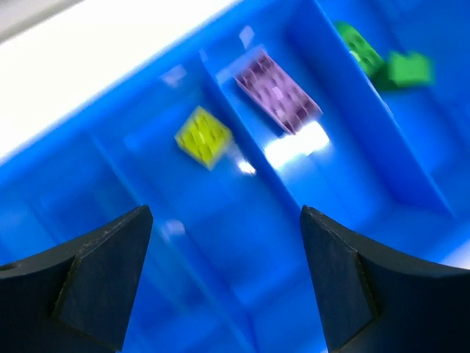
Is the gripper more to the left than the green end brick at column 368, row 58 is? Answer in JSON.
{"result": true}
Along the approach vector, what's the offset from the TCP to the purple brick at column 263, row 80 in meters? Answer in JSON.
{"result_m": 0.112}
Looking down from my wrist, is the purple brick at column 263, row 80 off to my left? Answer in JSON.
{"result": false}
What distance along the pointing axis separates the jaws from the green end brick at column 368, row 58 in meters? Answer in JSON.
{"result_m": 0.129}
